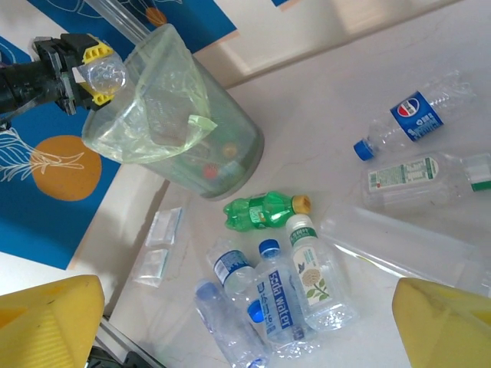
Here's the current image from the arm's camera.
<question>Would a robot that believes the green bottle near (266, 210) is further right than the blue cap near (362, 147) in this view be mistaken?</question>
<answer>yes</answer>
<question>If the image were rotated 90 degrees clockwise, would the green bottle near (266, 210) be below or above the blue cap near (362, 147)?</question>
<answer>above</answer>
